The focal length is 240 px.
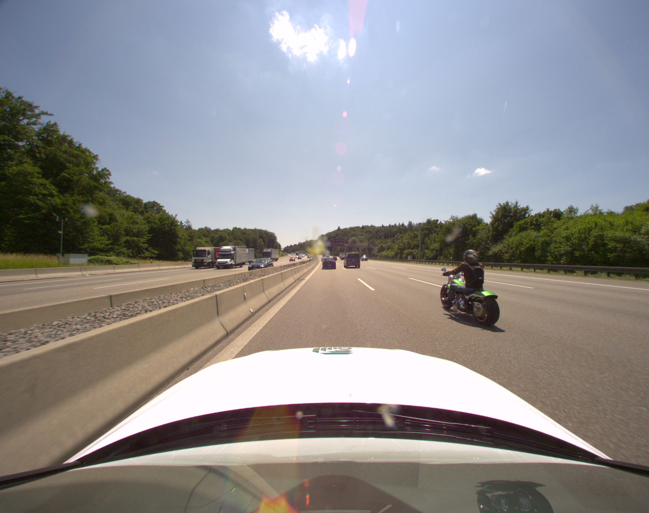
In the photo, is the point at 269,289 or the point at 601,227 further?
the point at 601,227

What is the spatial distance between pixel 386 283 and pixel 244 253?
30567 mm

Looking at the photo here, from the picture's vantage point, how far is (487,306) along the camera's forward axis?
512 cm

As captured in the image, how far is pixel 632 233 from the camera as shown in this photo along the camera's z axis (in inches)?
726

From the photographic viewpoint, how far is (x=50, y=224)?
34.9 m

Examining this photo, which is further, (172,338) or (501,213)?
(501,213)

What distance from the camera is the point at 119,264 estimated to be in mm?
31496

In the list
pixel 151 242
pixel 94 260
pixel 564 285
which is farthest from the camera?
pixel 151 242

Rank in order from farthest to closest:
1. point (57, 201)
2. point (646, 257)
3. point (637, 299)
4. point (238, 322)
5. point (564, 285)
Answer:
1. point (57, 201)
2. point (646, 257)
3. point (564, 285)
4. point (637, 299)
5. point (238, 322)

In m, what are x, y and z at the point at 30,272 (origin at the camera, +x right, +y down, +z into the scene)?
(-23.68, 1.36, 19.29)

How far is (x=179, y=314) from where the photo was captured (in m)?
3.52

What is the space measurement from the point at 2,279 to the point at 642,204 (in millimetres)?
51291

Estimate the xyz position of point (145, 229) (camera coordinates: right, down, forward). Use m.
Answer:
(-41.59, -5.74, 55.06)

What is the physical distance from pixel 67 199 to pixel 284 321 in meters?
47.7

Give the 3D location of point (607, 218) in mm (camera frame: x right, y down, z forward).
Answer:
(23760, -3059, 20711)

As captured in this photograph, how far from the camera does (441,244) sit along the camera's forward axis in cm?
5084

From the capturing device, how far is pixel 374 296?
29.6 feet

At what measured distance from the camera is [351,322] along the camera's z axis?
559 centimetres

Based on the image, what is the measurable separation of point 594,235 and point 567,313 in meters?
22.4

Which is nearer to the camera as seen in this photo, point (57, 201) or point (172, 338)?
point (172, 338)

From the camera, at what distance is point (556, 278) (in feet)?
49.0

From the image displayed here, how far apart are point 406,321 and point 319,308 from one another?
2605mm

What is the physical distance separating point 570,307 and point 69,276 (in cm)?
3376
